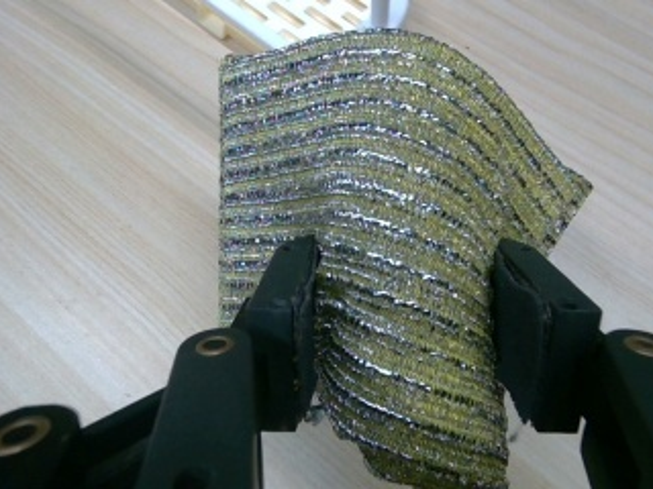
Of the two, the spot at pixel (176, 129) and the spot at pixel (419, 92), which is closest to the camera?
the spot at pixel (419, 92)
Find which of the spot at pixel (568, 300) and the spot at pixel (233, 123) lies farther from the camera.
the spot at pixel (233, 123)
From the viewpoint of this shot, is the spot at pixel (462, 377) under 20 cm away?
yes
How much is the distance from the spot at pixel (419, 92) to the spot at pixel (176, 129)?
15.4 cm
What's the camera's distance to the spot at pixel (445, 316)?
8.1 cm
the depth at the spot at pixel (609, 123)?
19.4 cm
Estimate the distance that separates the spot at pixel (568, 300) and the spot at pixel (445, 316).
2.1 cm
